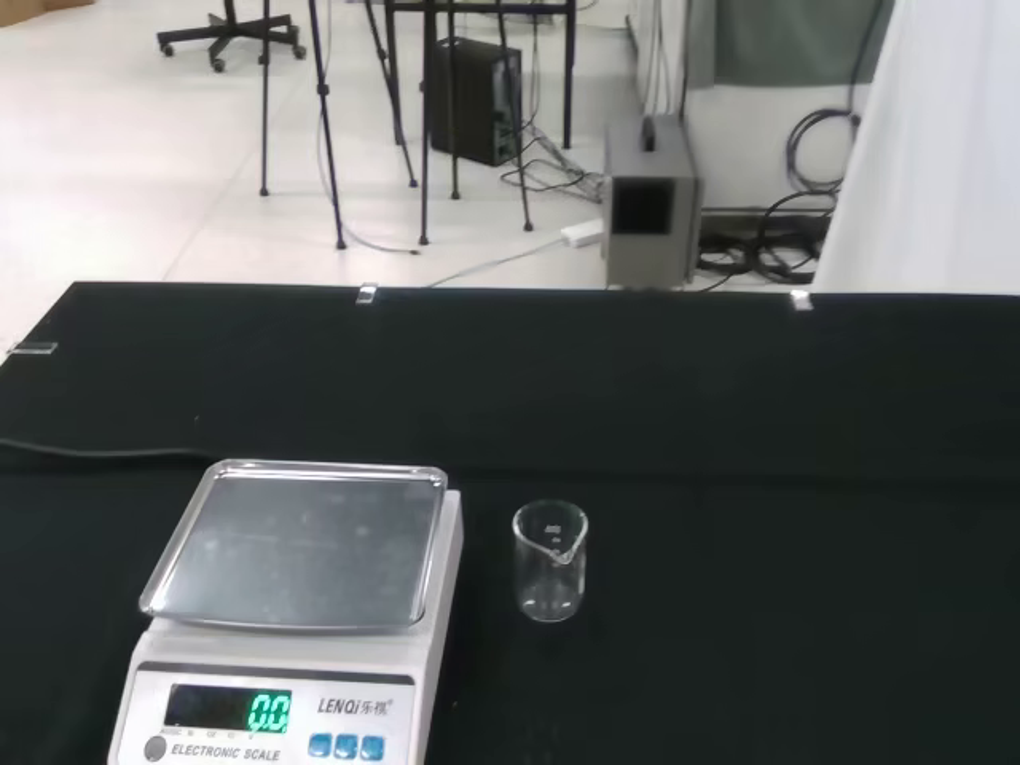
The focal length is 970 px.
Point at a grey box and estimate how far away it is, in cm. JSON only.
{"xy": [651, 201], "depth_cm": 232.8}
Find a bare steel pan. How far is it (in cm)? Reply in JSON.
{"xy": [300, 541], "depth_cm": 67.7}
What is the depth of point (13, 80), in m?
4.00
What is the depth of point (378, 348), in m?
1.02
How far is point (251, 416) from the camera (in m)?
0.92
